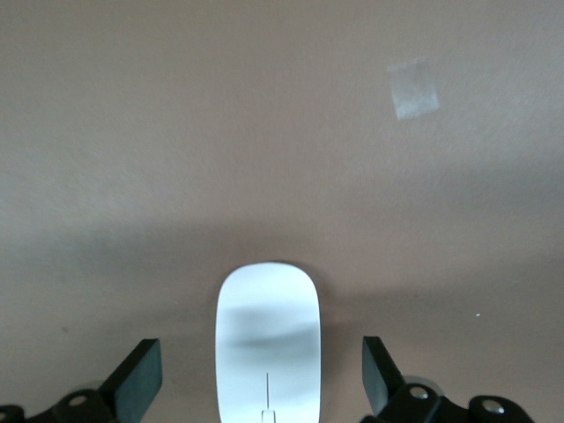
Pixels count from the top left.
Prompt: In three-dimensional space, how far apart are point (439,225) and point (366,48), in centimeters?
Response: Around 10.8cm.

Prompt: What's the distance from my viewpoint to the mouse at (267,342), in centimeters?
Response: Somewhere near 19.8cm.

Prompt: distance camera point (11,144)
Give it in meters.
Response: Maybe 0.200m.

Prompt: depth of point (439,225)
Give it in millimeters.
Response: Approximately 196mm.

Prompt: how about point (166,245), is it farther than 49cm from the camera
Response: No

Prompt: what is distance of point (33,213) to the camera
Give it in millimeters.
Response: Close to 204mm.

